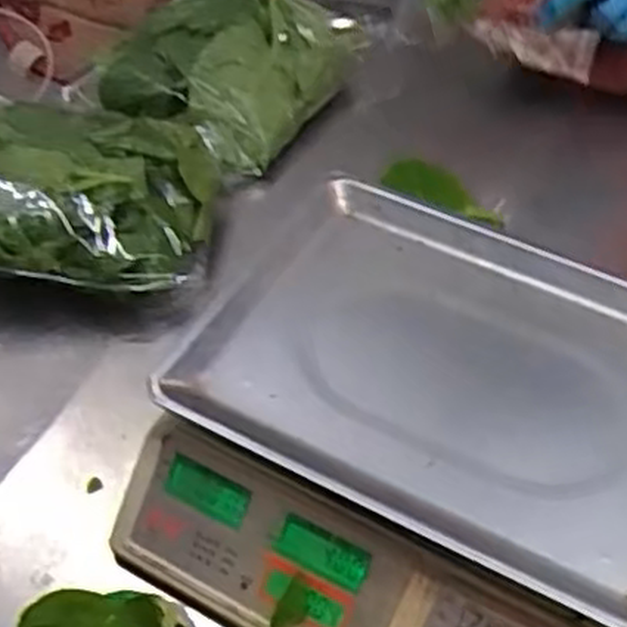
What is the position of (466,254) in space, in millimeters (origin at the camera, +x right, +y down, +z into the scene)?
(111, -42, 683)

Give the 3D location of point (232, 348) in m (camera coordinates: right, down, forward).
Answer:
(-0.053, 0.023, 0.615)

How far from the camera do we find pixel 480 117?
3.103 ft

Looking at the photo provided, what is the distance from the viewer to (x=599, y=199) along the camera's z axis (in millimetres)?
939

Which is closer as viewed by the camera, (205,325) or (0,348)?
(205,325)

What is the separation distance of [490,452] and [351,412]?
0.09 meters

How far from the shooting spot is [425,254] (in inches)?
26.96

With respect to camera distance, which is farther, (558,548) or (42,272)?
(42,272)

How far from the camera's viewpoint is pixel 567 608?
503mm

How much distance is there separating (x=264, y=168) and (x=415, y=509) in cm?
44.6

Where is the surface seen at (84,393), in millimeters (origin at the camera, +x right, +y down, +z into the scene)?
(-181, 63, 740)

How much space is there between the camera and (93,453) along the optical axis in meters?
0.69

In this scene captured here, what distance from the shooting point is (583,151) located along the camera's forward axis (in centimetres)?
93.5

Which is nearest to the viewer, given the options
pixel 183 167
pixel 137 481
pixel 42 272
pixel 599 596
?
pixel 599 596

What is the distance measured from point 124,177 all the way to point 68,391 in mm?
181

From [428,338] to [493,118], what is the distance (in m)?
0.38

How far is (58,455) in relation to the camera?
69.4 centimetres

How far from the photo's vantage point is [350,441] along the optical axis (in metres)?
0.58

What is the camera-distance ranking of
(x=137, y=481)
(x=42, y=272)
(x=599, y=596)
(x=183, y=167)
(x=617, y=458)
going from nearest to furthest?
(x=599, y=596), (x=617, y=458), (x=137, y=481), (x=42, y=272), (x=183, y=167)

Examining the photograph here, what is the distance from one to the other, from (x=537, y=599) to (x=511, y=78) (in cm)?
55.9

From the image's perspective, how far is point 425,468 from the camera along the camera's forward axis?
56.7 centimetres

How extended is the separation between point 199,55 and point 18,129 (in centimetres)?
19.1

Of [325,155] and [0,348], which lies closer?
[0,348]
